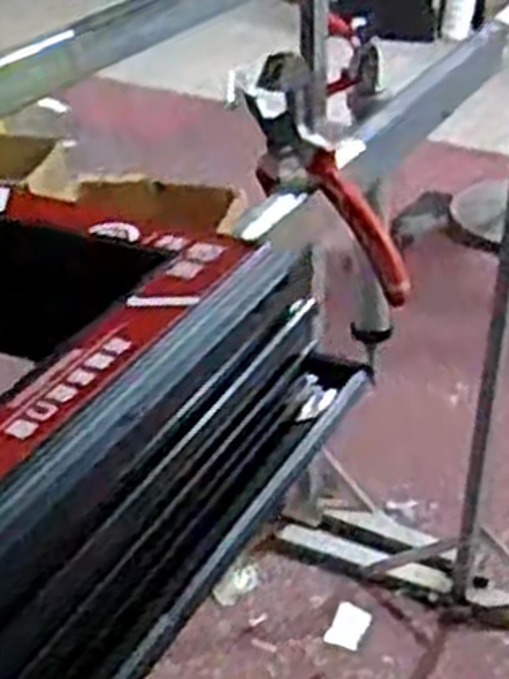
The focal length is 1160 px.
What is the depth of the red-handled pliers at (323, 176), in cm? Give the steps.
Opposite edges: (265, 58), (391, 311)
Physical span parallel to the image plane ≈ 17.9 cm
Span in pixels = √((391 - 265)² + (311 - 58)²) = 283 px
Distance = focal length · physical span / span in pixels = 1160 · 17.9 / 283 = 73.4 cm
